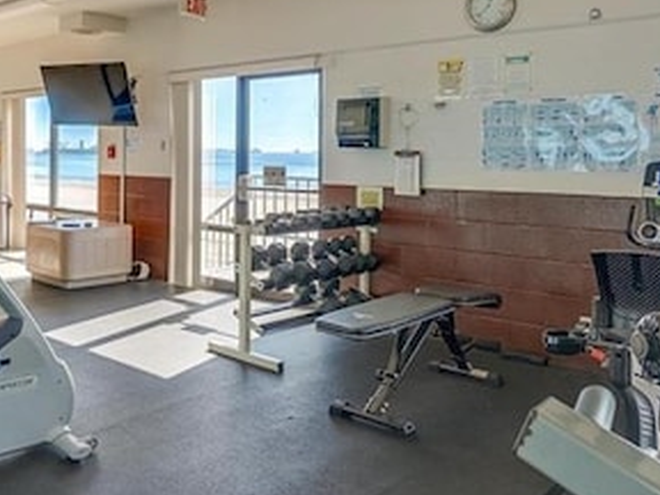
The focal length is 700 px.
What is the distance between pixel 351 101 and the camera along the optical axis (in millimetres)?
5316

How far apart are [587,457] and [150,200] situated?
20.4 ft

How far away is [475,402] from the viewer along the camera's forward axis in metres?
4.06

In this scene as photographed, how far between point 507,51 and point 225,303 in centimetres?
313

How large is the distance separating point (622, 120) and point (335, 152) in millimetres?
2094

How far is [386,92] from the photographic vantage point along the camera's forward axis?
5.30 meters

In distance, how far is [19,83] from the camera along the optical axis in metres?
8.16

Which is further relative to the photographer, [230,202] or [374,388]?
[230,202]

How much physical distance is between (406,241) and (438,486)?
2517 millimetres

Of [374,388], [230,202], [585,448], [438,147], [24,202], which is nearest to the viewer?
[585,448]

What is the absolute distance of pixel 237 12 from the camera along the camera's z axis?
6.05m

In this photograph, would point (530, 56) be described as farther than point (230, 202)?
No

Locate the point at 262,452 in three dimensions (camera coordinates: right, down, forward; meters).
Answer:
(-0.33, 0.91, 3.26)

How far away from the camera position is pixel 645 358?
1531mm

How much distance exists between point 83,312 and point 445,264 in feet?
9.61

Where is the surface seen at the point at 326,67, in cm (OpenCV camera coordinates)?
(-4, -146, 557)

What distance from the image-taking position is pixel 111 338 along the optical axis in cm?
497

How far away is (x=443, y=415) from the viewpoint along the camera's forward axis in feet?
12.6

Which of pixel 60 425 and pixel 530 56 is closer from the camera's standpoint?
pixel 60 425

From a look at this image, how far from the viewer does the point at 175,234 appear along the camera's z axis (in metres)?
6.90

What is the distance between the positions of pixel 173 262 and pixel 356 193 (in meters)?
2.31

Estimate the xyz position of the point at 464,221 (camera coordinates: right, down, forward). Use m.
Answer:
(0.90, -0.21, 5.09)

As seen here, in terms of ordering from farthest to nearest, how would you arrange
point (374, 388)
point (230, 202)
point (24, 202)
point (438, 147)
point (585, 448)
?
point (24, 202) → point (230, 202) → point (438, 147) → point (374, 388) → point (585, 448)
